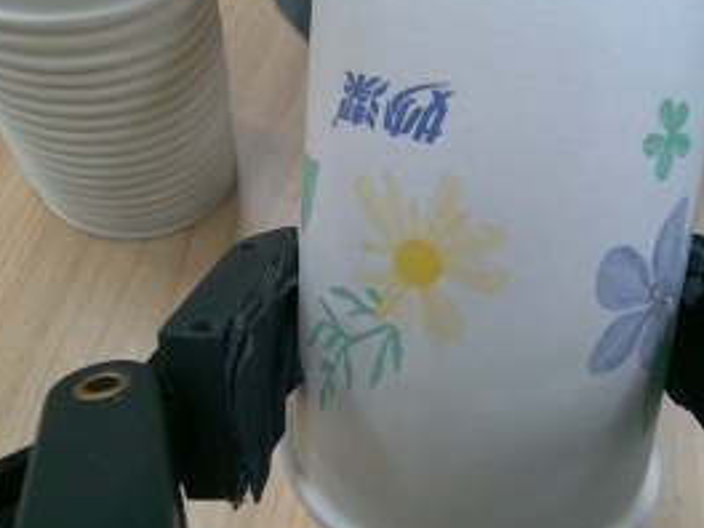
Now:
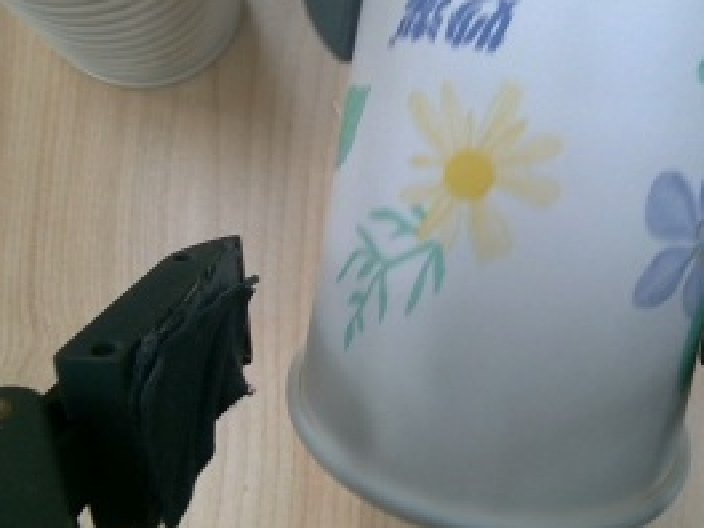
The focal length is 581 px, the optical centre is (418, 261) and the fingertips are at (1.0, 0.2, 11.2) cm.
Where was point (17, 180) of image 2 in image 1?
out of view
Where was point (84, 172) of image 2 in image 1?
[15, 309]
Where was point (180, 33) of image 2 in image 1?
[162, 184]
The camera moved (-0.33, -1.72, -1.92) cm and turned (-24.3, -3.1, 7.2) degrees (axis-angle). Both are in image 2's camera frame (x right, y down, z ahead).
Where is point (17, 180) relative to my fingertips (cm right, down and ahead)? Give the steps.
In image 1: out of view, so can't triangulate
Depth ≈ 20.6 cm
Right of the camera ≈ -14.4 cm
Down from the camera ≈ -2.9 cm
From the fingertips = (right, down, depth) − fingertips = (-14.4, -2.9, 20.6) − (1.0, 0.2, 11.2) = (-15.4, -3.1, 9.4) cm
Between the fingers? no
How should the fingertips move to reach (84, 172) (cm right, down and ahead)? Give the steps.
In image 1: (15, 309)
Lens distortion: small
Corrected for the turn = (15, 309) rotated by (24.3, 3.1, -7.2) degrees = (40, 108)
Shift in y = 108 − 172 = -64 px
Pixels from centre = 108 − 261 = -153 px
Depth = (focal length × move down − pixels from centre × move ahead) / shift = (581 × (-1.72) − (-153) × (-1.92)) / (-64) = (-999.32 − 293.76) / (-64) = -1293.08 / (-64) = 20.2 cm
Right of the camera = (x − centre x) × depth / focal length = (84 − 418) × 20.2 / 581 = -11.6 cm
Down from the camera = (y − centre y) × depth / focal length = (172 − 261) × 20.2 / 581 = -3.1 cm
From the fingertips = (right, down, depth) − fingertips = (-11.6, -3.1, 20.2) − (1.0, 0.2, 11.2) = (-12.6, -3.3, 9.0) cm
Between the fingers? no
